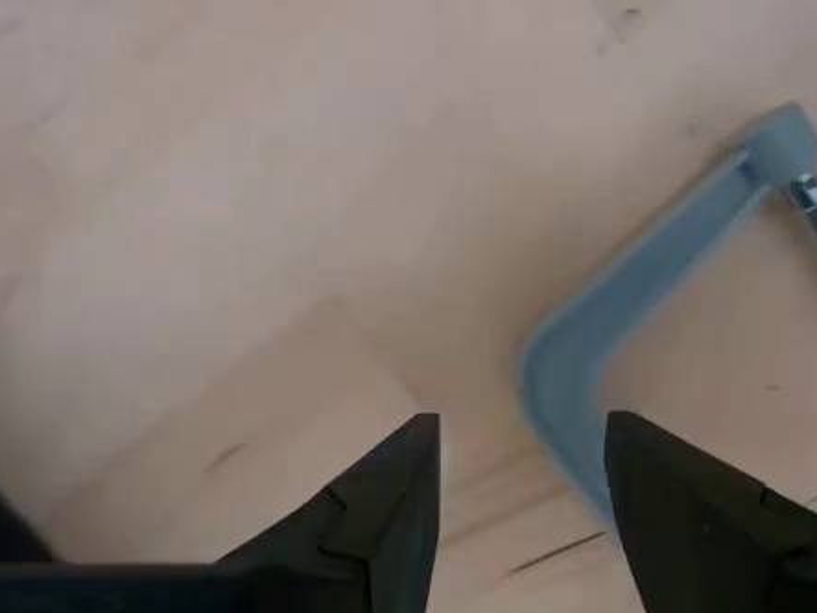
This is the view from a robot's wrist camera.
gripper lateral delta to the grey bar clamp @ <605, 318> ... Right by 1.8 cm
